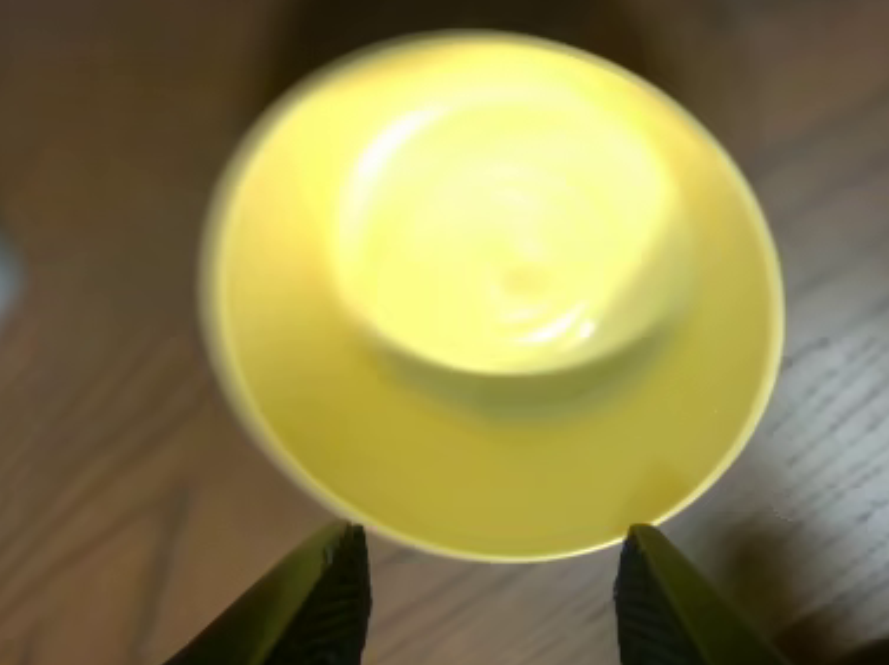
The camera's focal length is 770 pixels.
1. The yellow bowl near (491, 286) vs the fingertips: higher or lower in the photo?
higher
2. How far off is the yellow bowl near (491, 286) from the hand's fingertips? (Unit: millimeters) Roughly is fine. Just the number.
114
